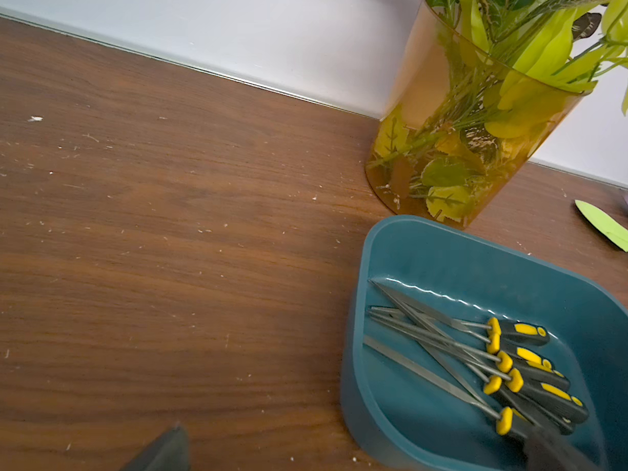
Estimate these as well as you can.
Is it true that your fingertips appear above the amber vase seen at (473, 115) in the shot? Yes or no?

No

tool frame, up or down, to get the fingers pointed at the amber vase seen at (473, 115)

Up

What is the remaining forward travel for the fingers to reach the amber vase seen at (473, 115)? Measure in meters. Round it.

0.25 meters

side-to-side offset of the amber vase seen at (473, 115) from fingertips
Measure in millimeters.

Right by 104 millimeters

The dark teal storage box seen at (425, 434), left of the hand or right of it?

Right

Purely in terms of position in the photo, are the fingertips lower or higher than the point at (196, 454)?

Higher

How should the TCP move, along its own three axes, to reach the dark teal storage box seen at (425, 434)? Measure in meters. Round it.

Right by 0.05 meters, then down by 0.13 meters, then forward by 0.09 meters

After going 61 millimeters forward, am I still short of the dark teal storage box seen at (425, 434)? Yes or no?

Yes

